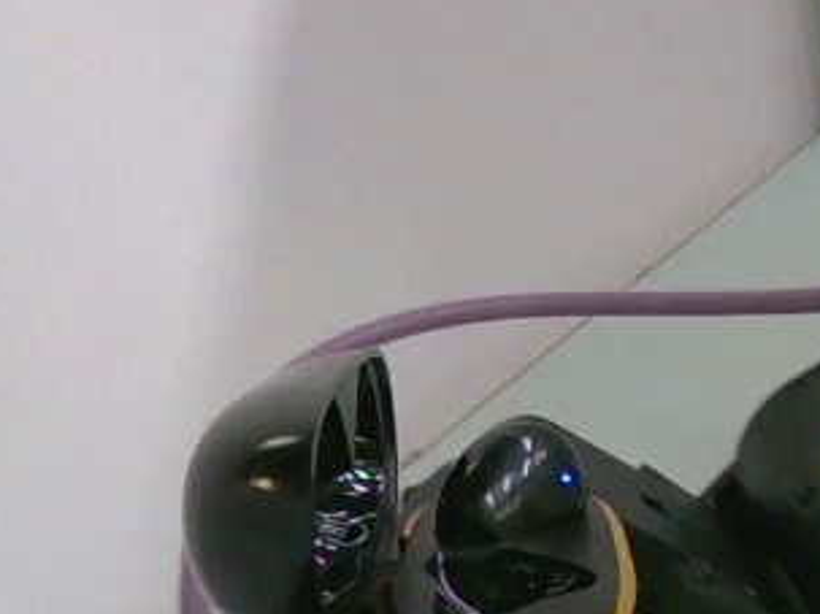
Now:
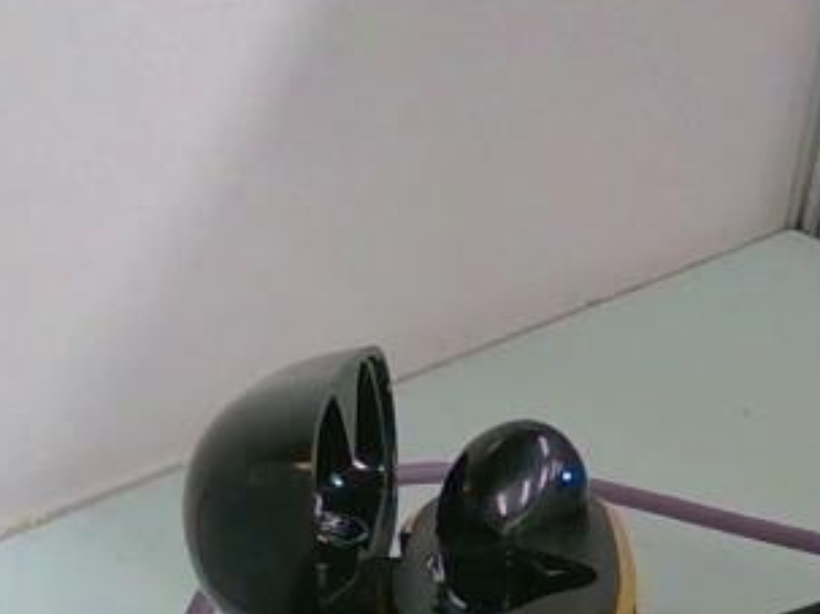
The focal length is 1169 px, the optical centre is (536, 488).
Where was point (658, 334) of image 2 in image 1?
[711, 282]
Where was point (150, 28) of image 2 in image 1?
[118, 173]
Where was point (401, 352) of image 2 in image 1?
[464, 384]
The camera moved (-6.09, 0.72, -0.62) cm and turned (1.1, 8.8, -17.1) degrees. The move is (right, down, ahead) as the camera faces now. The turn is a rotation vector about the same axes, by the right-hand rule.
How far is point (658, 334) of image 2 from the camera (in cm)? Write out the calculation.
Same point in image 1: (711, 282)
Lens distortion: small
With the camera's turn undone = (711, 282) rotated by (-1.1, -8.8, 17.1) degrees = (581, 341)
Shift in x = 581 - 658 = -77 px
Pixels from centre = 581 - 536 = 45 px
Depth = (focal length * move right - pixels from centre * move ahead) / shift = (1169 * (-6.09) - 45 * (-0.62)) / (-77) = (-7119.21 - (-27.9)) / (-77) = -7091.31 / (-77) = 92.1 cm
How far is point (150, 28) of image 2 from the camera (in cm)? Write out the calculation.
Same point in image 1: (118, 173)
Lens distortion: small
With the camera's turn undone = (118, 173) rotated by (-1.1, -8.8, 17.1) degrees = (26, 35)
Shift in x = 26 - 150 = -124 px
Pixels from centre = 26 - 536 = -510 px
Depth = (focal length * move right - pixels from centre * move ahead) / shift = (1169 * (-6.09) - (-510) * (-0.62)) / (-124) = (-7119.21 - 316.2) / (-124) = -7435.41 / (-124) = 60.0 cm
